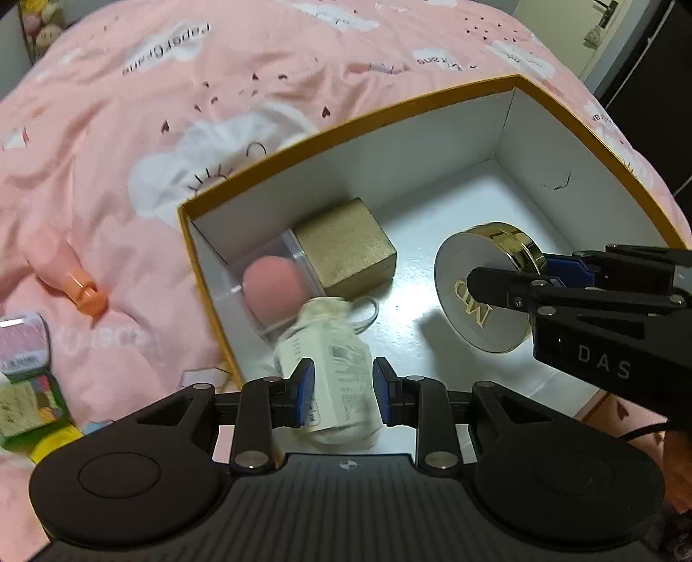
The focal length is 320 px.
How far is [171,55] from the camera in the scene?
370 millimetres

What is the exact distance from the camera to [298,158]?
19.2cm

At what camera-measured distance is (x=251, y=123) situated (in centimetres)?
28.3

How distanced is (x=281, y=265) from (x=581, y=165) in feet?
0.852

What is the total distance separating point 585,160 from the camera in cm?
19.8

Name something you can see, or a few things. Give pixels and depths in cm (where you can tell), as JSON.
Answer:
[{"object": "green packet", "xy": [26, 402]}, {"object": "clear case", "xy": [272, 289]}, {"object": "orange cap", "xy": [88, 296], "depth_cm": 20.6}, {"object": "gold cube box", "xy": [346, 248], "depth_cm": 23.0}, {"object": "cream drawstring pouch", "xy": [337, 368]}]

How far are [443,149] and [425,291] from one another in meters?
0.127

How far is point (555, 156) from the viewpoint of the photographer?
22.8cm

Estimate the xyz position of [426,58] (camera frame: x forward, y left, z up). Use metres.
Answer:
(0.499, -0.155, 0.448)

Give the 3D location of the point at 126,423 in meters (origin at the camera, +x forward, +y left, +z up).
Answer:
(0.063, 0.056, -0.034)

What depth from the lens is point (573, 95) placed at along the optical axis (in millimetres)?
584

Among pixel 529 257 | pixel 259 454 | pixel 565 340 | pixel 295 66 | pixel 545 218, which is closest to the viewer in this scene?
pixel 259 454

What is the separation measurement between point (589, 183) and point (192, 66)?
0.543 meters

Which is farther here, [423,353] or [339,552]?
[423,353]

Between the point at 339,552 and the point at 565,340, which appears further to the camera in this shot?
the point at 565,340

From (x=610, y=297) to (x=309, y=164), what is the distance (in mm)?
185

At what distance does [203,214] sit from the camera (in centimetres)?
18.4

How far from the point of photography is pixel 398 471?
58 mm
